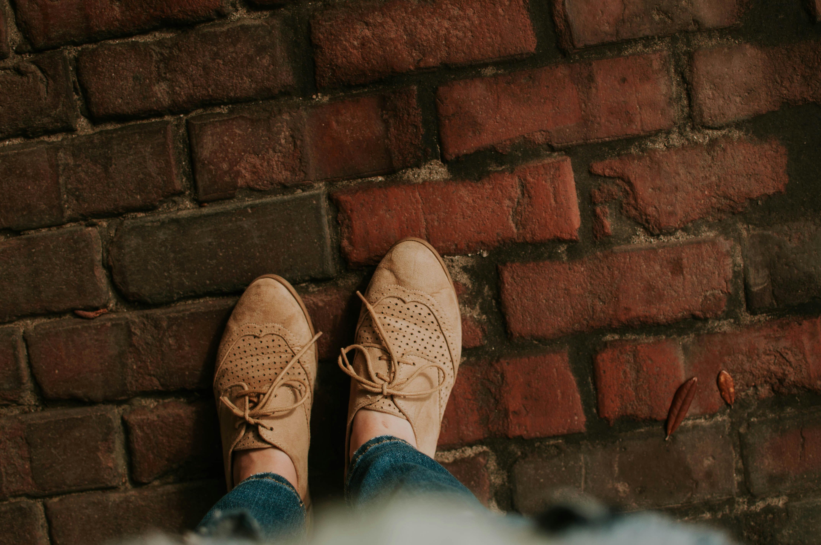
[request] 1000 mm: is the small leaf seen at (680, 405) farther than that from the camera? Answer in JSON.
[reply] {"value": false}
[request] Give me the range from the camera to the shoelace bow seen at (393, 365). [mm] Answer in JSON.
[reply] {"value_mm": 525}
[request] Estimate, in the real 3D scene, the distance from the shoelace bow seen at (393, 365) to the tan suede shoe seen at (268, 376). [mm] Answer in JSON.
[reply] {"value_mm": 116}
[request] What depth does the camera see the tan suede shoe seen at (268, 376) at? [mm] Answer in JSON.
[reply] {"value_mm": 534}
[request] Say the depth of point (323, 361). [mm] Answer in JSON.
[reply] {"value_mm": 540}
[request] Range to the dark weathered brick seen at (461, 212)? [mm] Answer in JSON.
[reply] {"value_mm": 509}
